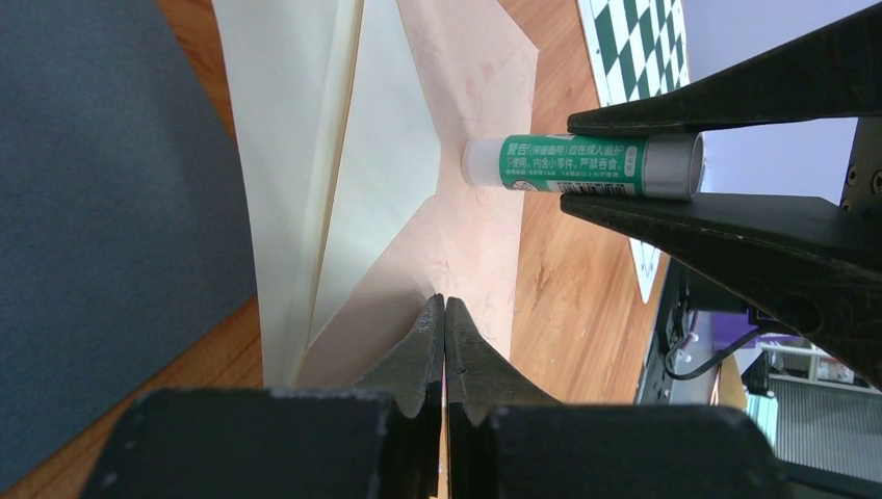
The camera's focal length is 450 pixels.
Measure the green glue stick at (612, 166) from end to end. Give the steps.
Real size ≈ 7.8 cm
Endpoints: (462, 166), (703, 166)
Size in the image = 703 − 462 = 241 px
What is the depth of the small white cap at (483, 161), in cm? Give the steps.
Real size ≈ 1.6 cm
Endpoints: (482, 185), (484, 140)
Size in the image = √((484 − 482)² + (185 − 140)²) = 45 px
Distance from the camera = focal length × real size ÷ size in the image = 450 × 1.6 ÷ 45 = 16.0 cm
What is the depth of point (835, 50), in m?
0.079
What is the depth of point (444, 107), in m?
0.158
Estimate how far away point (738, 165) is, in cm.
70.9
